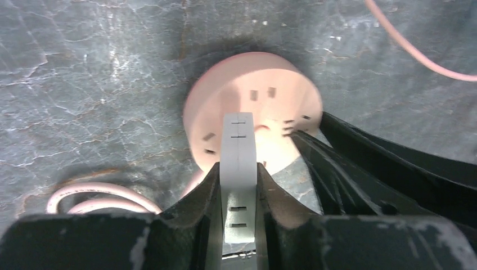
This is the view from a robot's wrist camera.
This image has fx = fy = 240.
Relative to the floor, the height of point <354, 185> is 9cm.
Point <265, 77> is 3cm above the floor.
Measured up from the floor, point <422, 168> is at 9cm.
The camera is 17cm above the floor.
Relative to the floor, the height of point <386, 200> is 10cm.
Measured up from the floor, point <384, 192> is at 10cm.
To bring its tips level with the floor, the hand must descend 6cm.
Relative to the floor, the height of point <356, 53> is 0cm.
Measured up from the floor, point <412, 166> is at 9cm.
